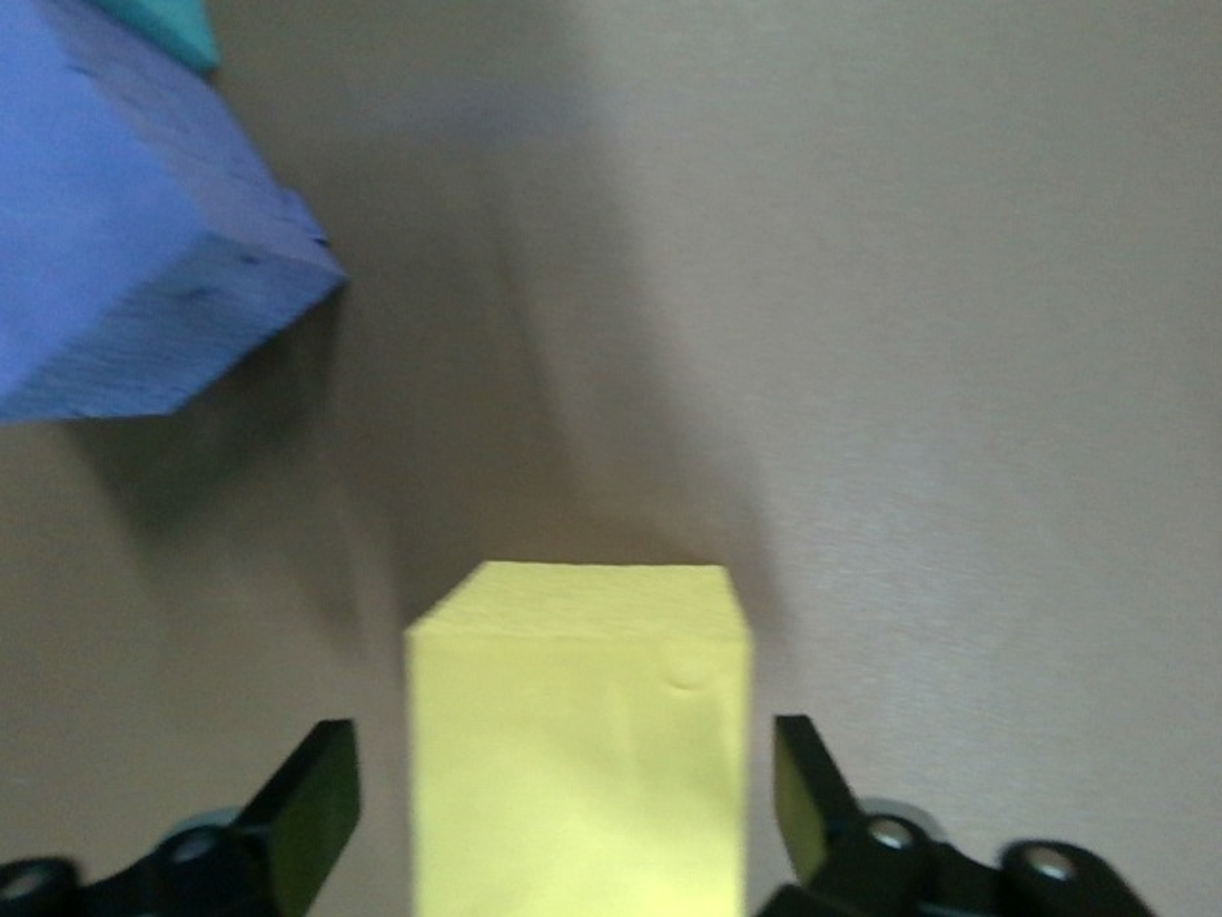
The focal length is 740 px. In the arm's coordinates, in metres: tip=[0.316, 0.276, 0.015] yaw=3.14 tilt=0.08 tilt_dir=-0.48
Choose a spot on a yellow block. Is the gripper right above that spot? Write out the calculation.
Yellow block: pixel (579, 698)
Going straight down, the gripper lands at: (566, 730)
Gap right in the picture ≈ 0.008 m
Gap up in the picture ≈ 0.025 m
Picture right, in the arm's axes = (cos(yaw), sin(yaw)) = (cos(3.14), sin(3.14)) = (-1.000, 0.002)
Picture up, in the arm's axes = (-sin(yaw), cos(yaw)) = (-0.002, -1.000)
Move = gap right * picture right + gap up * picture up = 0.008 * (-1.000, 0.002) + 0.025 * (-0.002, -1.000) = (-0.008, -0.025) m
Target = tip + move = (0.316, 0.276) + (-0.008, -0.025) = (0.308, 0.251) m
Distance to move = sqrt((-0.008)^2 + (-0.025)^2) = 0.026 m
Lined up (within 0.02 m)? 0.026 >= 0.02, so no
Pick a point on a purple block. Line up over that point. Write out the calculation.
Purple block: pixel (159, 253)
Going straight down, the gripper lands at: (566, 730)
Gap right in the picture ≈ -0.064 m
Gap up in the picture ≈ 0.099 m
Picture right, in the arm's axes = (cos(yaw), sin(yaw)) = (cos(3.14), sin(3.14)) = (-1.000, 0.002)
Picture up, in the arm's axes = (-sin(yaw), cos(yaw)) = (-0.002, -1.000)
Move = gap right * picture right + gap up * picture up = -0.064 * (-1.000, 0.002) + 0.099 * (-0.002, -1.000) = (0.064, -0.099) m
Target = tip + move = (0.316, 0.276) + (0.064, -0.099) = (0.380, 0.177) m
Distance to move = sqrt(0.064^2 + (-0.099)^2) = 0.118 m
Lined up before the move (within 0.02 m)? 0.118 >= 0.02, so no
